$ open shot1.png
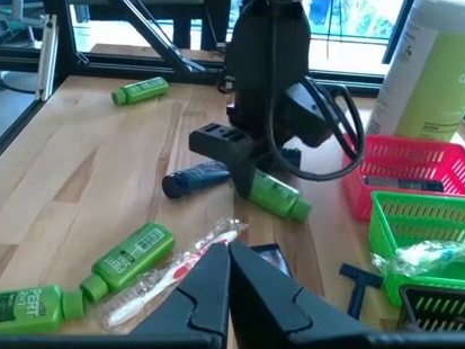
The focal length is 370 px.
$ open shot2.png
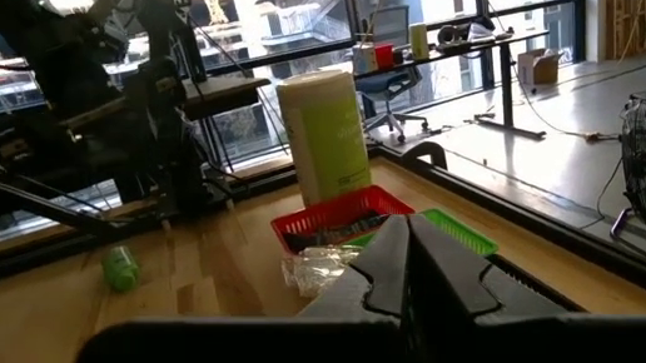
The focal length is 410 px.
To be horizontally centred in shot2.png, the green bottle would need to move right.
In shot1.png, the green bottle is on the left.
